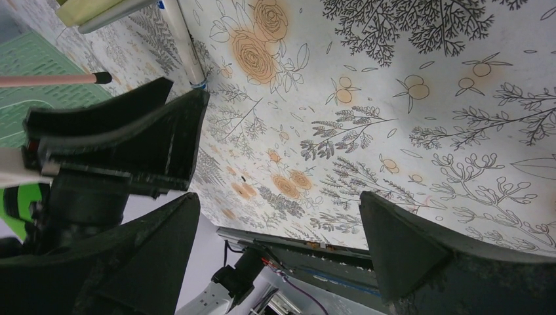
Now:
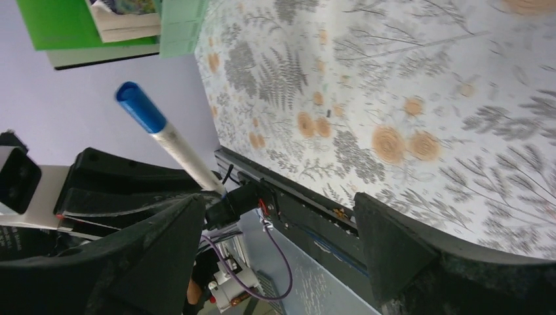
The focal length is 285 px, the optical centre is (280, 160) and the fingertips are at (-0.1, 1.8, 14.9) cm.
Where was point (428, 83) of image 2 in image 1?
[266, 138]
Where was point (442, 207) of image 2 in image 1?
[344, 217]
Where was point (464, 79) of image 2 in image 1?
[278, 129]
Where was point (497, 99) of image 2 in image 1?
[301, 135]
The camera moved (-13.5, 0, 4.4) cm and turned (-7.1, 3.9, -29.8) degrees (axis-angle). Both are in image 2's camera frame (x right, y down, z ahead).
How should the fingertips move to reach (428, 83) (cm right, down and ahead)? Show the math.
In image 1: (266, 138)
Lens distortion: small
With the camera's turn undone = (266, 138) rotated by (7.1, -3.9, 29.8) degrees = (269, 94)
Shift in x = 269 - 428 = -159 px
Pixels from centre = 269 - 280 = -11 px
Depth = (focal length · move right - pixels from centre · move ahead) / shift = (285 · (-13.5) - (-11) · 4.4) / (-159) = (-3847.5 - (-48.4)) / (-159) = -3799.1 / (-159) = 23.9 cm
Right of the camera ≈ 12.5 cm
Down from the camera ≈ -6.6 cm
From the fingertips = (right, down, depth) - fingertips = (12.5, -6.6, 23.9) - (-0.1, 1.8, 14.9) = (12.6, -8.4, 9.0) cm
Between the fingers? no
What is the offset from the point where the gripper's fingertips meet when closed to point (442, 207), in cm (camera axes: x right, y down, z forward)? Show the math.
In image 1: (344, 217)
Lens distortion: small
With the camera's turn undone = (344, 217) rotated by (7.1, -3.9, 29.8) degrees = (297, 201)
Shift in x = 297 - 442 = -145 px
Pixels from centre = 297 - 280 = 17 px
Depth = (focal length · move right - pixels from centre · move ahead) / shift = (285 · (-13.5) - 17 · 4.4) / (-145) = (-3847.5 - 74.8) / (-145) = -3922.3 / (-145) = 27.1 cm
Right of the camera ≈ 15.6 cm
Down from the camera ≈ 4.5 cm
From the fingertips = (right, down, depth) - fingertips = (15.6, 4.5, 27.1) - (-0.1, 1.8, 14.9) = (15.7, 2.7, 12.2) cm
Between the fingers? no
